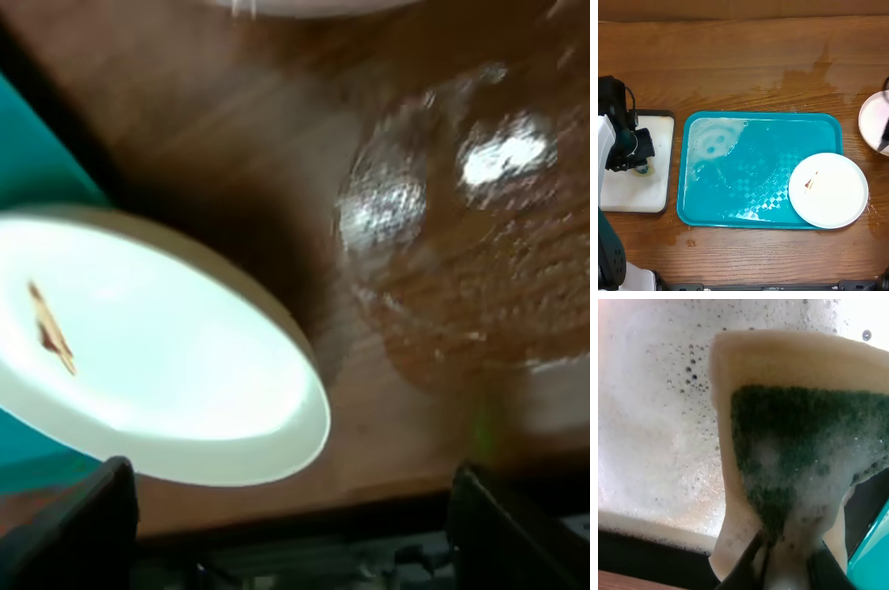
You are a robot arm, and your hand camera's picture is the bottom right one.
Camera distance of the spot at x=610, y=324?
6 inches
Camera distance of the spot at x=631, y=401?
6 inches
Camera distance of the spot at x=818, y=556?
3 inches
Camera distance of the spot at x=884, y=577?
8 inches
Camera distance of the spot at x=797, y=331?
5 inches
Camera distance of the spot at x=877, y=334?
5 inches
